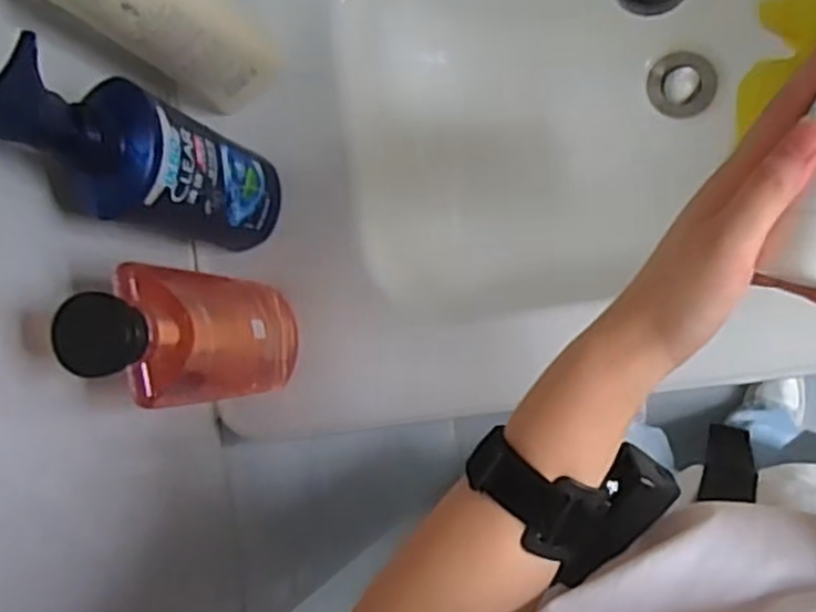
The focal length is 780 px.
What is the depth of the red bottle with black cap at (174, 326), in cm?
50.4
